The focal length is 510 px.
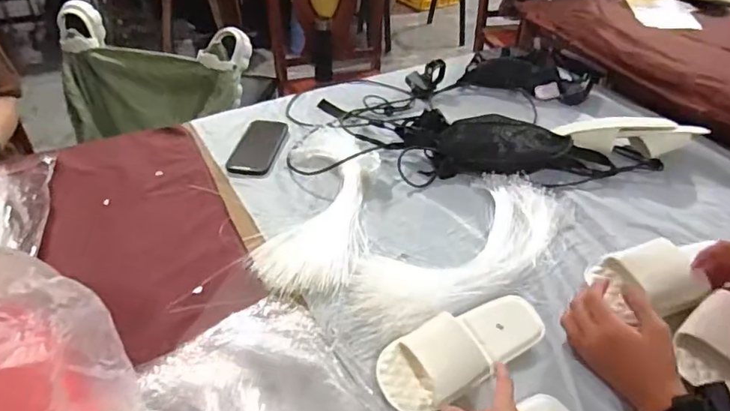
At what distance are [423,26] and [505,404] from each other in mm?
2588

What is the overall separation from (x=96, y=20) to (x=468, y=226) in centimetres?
107.9

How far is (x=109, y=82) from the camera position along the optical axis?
4.155 feet

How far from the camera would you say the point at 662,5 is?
1302mm

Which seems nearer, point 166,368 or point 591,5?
point 166,368

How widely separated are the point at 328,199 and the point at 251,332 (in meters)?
0.278

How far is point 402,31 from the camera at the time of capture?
9.251 feet

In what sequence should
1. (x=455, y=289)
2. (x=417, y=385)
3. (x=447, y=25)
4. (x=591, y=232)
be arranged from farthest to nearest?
(x=447, y=25)
(x=591, y=232)
(x=455, y=289)
(x=417, y=385)

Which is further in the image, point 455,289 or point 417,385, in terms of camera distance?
point 455,289

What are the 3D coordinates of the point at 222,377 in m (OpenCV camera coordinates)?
(-0.162, 0.196, 0.595)

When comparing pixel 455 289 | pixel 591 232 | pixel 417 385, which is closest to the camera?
pixel 417 385

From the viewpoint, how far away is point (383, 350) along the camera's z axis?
0.636 m

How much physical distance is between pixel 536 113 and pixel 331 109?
0.431m

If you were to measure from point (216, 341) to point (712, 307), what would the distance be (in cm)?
62.8

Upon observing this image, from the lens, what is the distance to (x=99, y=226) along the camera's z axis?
0.786m

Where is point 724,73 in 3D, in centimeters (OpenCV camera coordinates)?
(75.4, -27.8, 105.4)

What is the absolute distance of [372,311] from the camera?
0.673 m

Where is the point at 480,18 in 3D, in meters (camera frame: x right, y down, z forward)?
(0.454, -0.734, 1.976)

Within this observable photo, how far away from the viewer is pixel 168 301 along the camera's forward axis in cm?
68.7

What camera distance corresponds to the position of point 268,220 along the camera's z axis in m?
0.822

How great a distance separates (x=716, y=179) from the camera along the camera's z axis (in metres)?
0.890

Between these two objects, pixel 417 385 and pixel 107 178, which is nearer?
pixel 417 385

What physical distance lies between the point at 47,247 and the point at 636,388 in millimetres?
789
